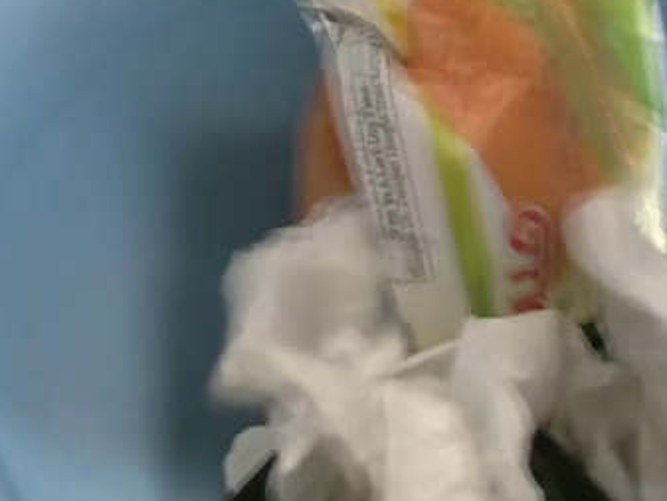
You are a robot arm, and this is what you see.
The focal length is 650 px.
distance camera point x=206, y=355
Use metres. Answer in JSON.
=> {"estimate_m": 0.118}
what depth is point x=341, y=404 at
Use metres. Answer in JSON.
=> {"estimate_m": 0.077}
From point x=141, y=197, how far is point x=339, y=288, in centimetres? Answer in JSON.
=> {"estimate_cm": 4.9}
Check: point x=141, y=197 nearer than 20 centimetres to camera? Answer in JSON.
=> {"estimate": true}
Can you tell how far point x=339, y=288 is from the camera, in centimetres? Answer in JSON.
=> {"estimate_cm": 8.6}
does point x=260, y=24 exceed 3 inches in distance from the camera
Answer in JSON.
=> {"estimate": true}
